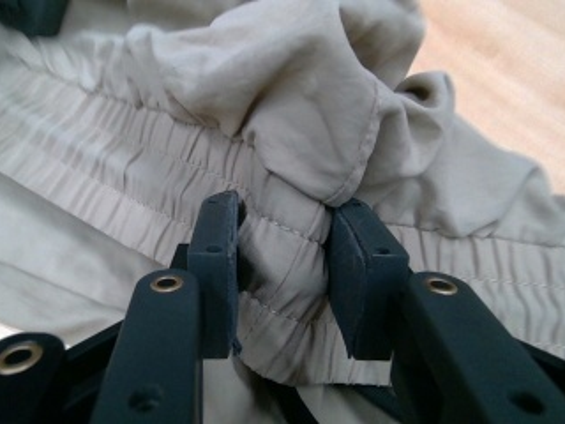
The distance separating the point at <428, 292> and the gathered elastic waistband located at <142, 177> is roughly 10.9 centimeters.
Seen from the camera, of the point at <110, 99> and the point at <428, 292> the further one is the point at <110, 99>.
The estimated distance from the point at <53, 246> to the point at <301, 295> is 9.4 centimeters.
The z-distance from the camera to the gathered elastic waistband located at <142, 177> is 14.1 centimeters.
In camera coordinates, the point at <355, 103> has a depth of 9.2 centimeters.
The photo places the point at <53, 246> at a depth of 13.2 centimeters.
